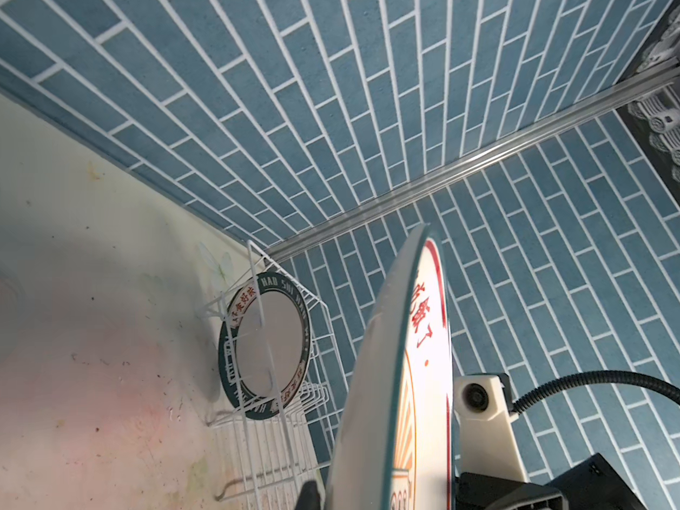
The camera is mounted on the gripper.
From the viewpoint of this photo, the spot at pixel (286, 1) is 0.404 metres away.
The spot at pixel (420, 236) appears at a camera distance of 0.105 metres.
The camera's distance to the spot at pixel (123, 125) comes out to 0.463 metres.
